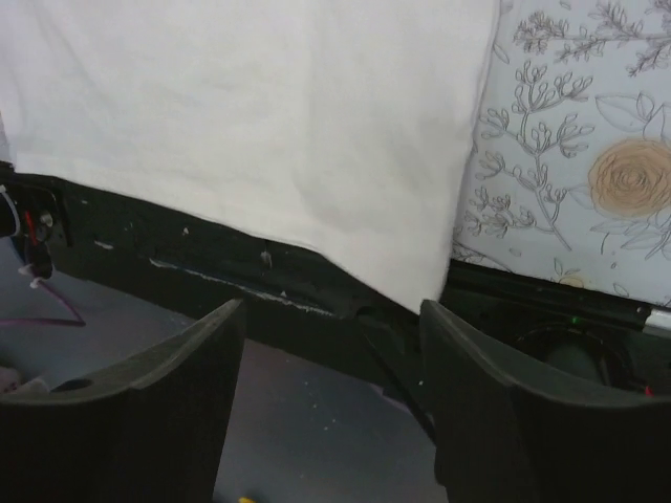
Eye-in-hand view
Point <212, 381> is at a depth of eleven centimetres.
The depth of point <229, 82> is twenty-nine centimetres.
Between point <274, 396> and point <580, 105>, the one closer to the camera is point <580, 105>.
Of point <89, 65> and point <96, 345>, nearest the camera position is point <89, 65>.
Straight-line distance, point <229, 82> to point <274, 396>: twenty-nine centimetres.
